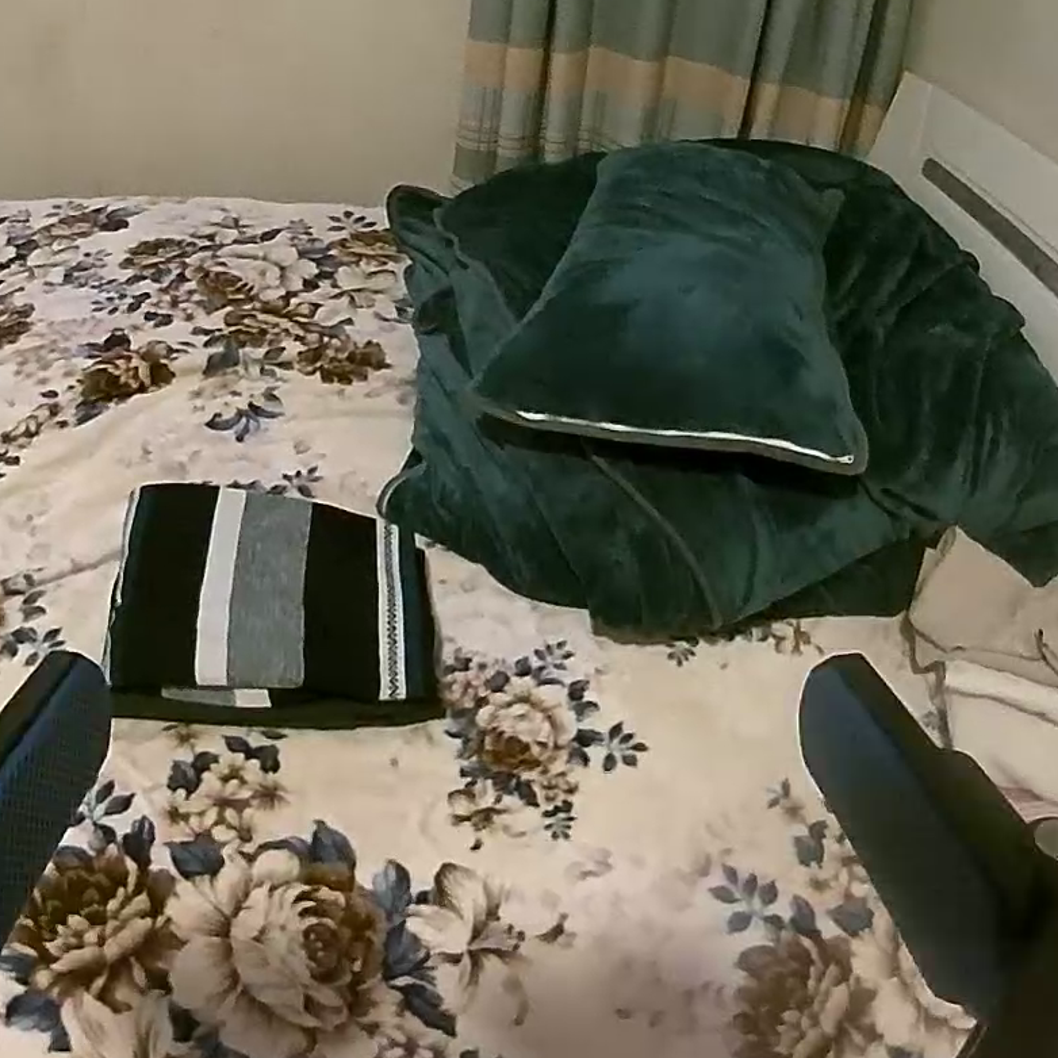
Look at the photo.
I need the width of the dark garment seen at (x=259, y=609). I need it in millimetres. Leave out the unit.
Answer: 280
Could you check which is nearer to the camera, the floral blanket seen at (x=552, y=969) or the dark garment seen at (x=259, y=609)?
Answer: floral blanket
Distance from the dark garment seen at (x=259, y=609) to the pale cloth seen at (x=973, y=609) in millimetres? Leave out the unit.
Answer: 710
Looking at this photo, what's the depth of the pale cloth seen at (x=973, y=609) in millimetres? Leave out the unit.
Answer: 730
